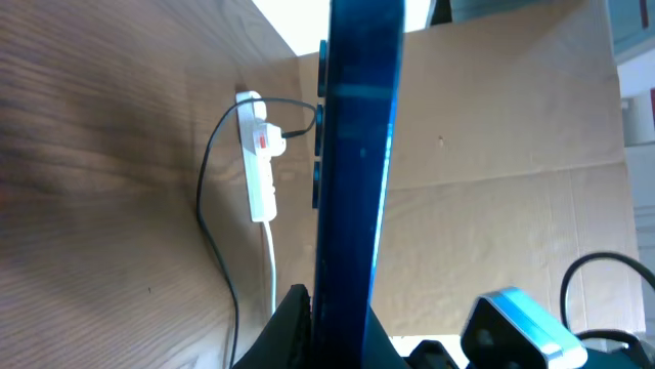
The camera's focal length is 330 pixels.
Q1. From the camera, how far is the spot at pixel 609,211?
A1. ~81.9 cm

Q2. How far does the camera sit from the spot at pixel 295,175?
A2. ~80.7 cm

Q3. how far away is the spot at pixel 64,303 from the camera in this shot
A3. ~22.1 cm

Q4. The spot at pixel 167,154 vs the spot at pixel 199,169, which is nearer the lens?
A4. The spot at pixel 167,154

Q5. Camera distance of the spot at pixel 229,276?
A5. ~44.3 cm

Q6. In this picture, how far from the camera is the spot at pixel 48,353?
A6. ~20.8 cm

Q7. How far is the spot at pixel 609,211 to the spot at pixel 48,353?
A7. ~106.7 cm

